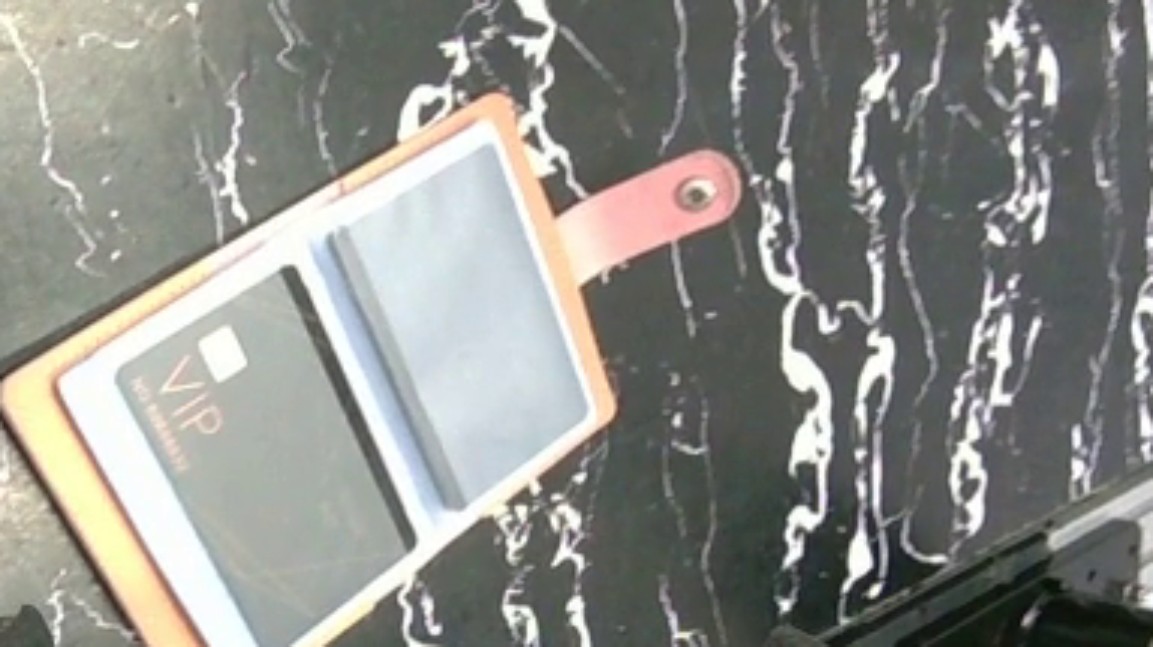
**Question:** Set down on a tray, which would leave more free space on it, the dark card at (260, 458) or the card holder at (465, 332)?
**Answer:** the dark card

**Question:** Which side of centre would the dark card at (260, 458) appear on in a copy of this photo wrongly mirrored left-to-right once, left or right?
**Answer:** right

**Question:** If someone assumed the card holder at (465, 332) was exactly as large as the dark card at (260, 458), would they overestimate or underestimate the size of the card holder at (465, 332)?
**Answer:** underestimate

**Question:** Assuming grippers parked at each side edge of the image and the closer one picks things up, will the left gripper pick up the dark card at (260, 458)?
**Answer:** yes

